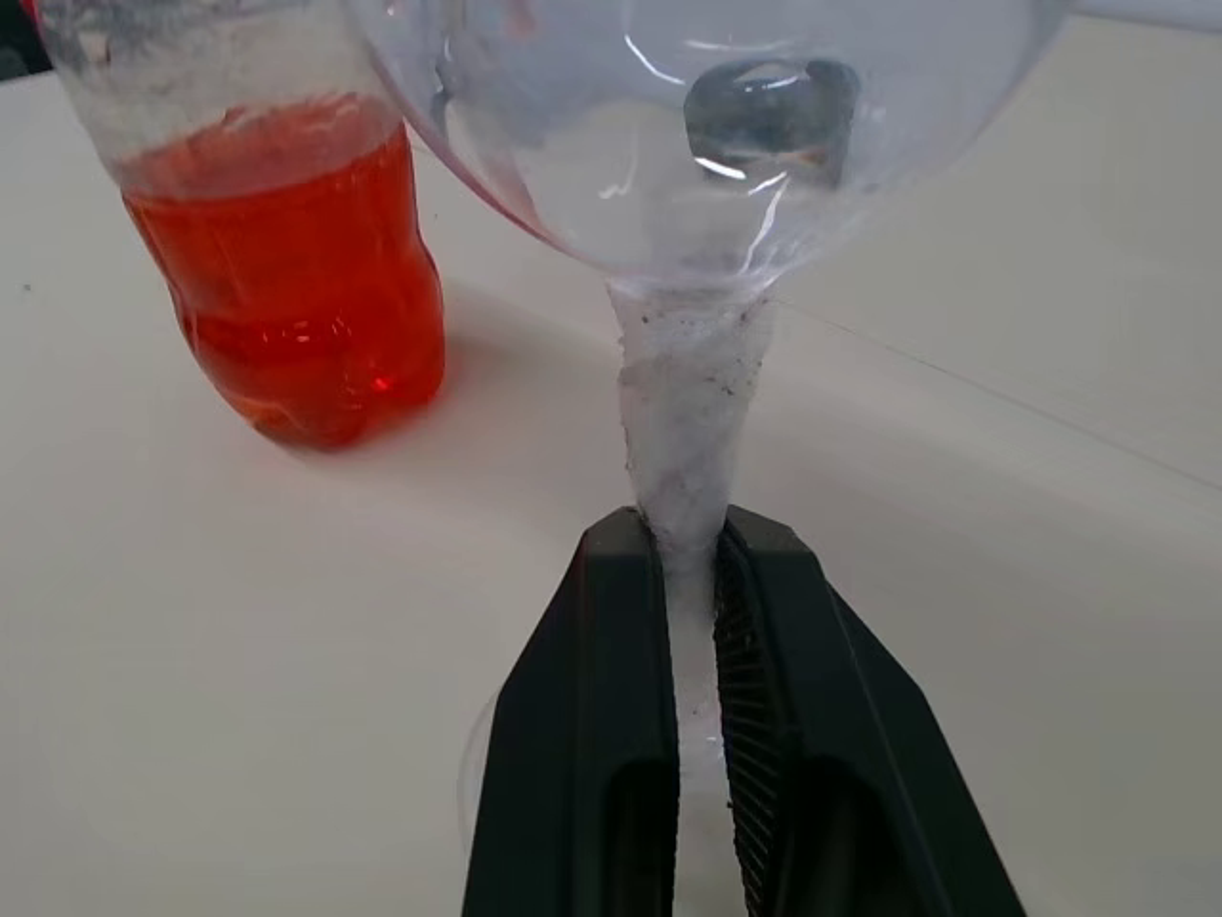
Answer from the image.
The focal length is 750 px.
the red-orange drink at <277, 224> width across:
6 centimeters
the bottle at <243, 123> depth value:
15 centimeters
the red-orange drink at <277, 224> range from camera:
16 centimeters
